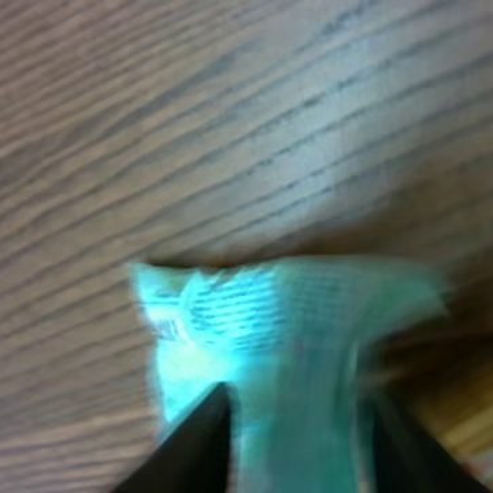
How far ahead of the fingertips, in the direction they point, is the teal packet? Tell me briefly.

Estimated 6.4 cm.

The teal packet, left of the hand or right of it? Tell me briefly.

Hmm, left.

